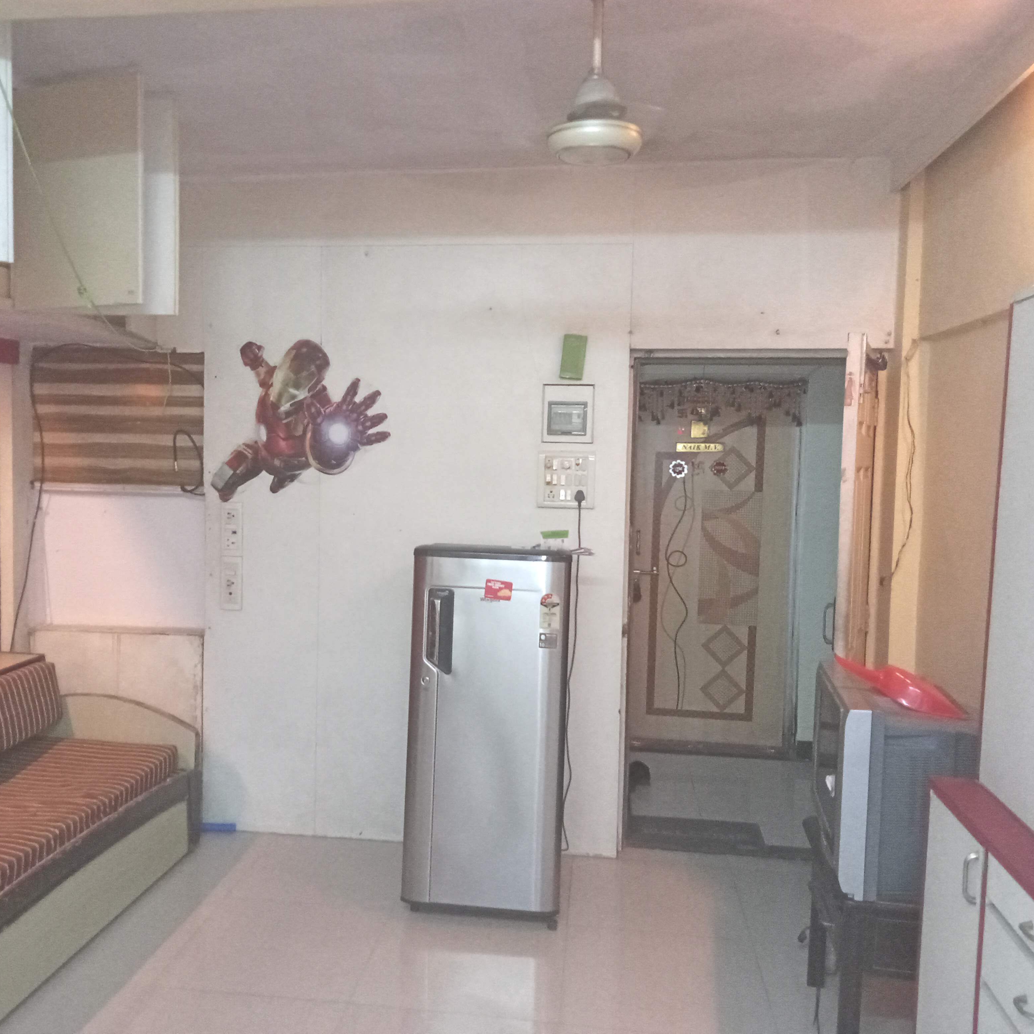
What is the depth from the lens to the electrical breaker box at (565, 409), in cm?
443.8
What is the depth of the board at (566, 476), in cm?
444.5
